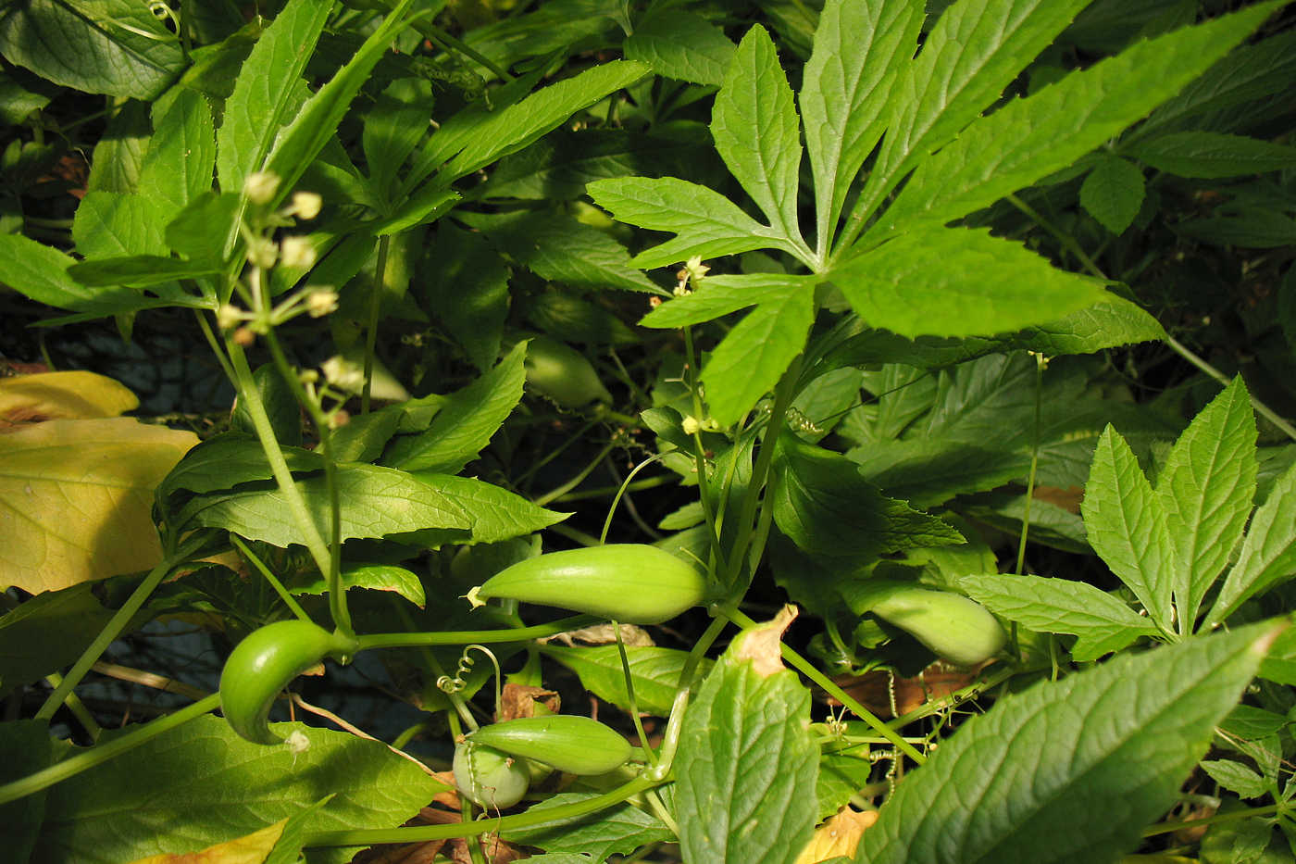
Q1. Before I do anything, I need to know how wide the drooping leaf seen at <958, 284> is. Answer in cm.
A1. 2.9 cm, roughly.

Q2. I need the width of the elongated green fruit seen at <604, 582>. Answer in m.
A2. My estimate is 0.025 m.

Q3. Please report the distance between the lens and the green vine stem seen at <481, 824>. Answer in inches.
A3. Roughly 17.5 in from the viewpoint.

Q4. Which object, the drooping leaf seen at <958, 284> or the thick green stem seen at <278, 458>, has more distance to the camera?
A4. The thick green stem is more distant.

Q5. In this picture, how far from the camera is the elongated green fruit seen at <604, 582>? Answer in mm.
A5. Depth: 416 mm.

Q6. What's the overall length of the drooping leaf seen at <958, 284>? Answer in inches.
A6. It's 3.0 in long.

